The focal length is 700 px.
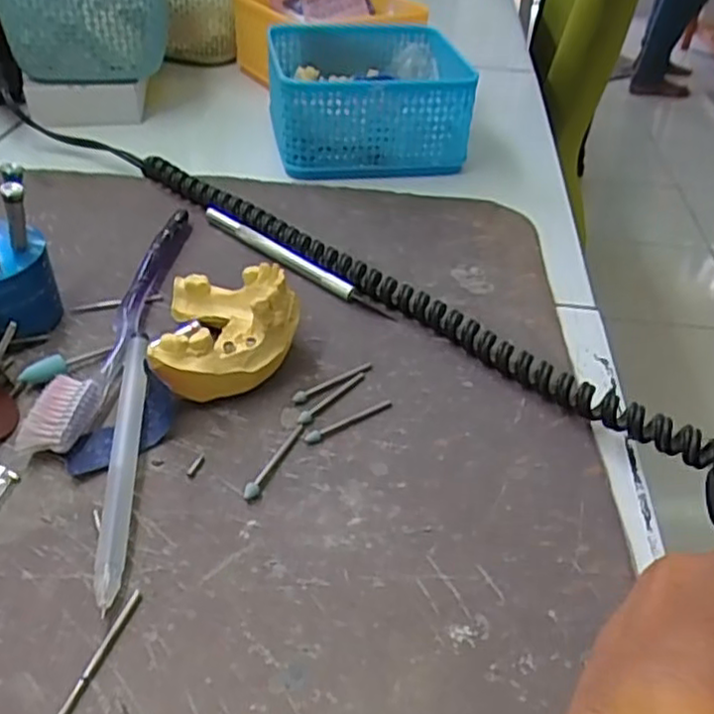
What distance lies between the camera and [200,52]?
0.620m

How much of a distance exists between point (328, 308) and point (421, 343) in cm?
5.2

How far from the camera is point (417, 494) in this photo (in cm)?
25.9

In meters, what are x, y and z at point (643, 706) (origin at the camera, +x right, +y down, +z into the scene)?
(0.041, 0.051, 0.102)

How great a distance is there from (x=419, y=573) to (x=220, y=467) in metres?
0.085

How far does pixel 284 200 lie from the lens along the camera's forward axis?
433 millimetres

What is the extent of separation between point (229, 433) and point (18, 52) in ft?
1.200

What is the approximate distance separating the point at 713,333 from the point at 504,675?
5.461ft

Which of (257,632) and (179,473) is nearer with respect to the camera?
(257,632)

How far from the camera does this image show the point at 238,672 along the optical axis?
0.670 feet

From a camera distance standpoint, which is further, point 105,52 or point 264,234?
point 105,52

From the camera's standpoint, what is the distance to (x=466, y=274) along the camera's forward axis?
383 mm

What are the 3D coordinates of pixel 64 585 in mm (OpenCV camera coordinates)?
(-93, 73, 224)

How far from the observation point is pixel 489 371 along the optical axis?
0.317 meters

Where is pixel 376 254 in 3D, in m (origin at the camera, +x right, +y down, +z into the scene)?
(0.011, -0.057, 0.394)

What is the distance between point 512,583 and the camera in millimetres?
231

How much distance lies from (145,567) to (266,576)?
0.130 ft

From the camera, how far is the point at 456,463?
0.894ft

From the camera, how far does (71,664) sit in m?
0.204

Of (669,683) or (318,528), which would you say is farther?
(318,528)

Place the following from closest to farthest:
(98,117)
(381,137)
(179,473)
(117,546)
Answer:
(117,546)
(179,473)
(381,137)
(98,117)

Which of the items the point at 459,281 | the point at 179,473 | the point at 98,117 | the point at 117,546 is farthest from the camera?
the point at 98,117

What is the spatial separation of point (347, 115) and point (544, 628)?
1.085 ft
